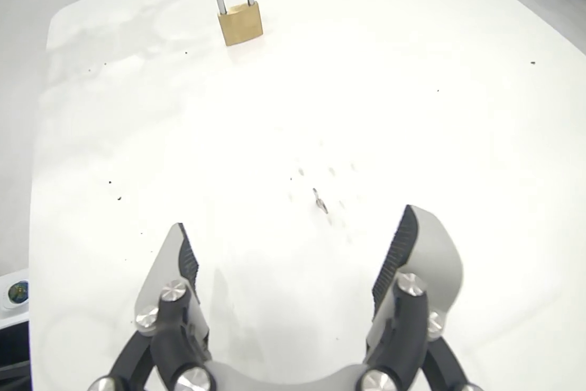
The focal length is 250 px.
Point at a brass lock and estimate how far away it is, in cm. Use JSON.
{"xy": [238, 18], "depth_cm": 26.2}
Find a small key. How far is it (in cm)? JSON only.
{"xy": [320, 202], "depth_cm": 19.5}
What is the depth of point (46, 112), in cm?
28.7
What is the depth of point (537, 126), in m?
0.205
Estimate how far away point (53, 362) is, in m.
0.172
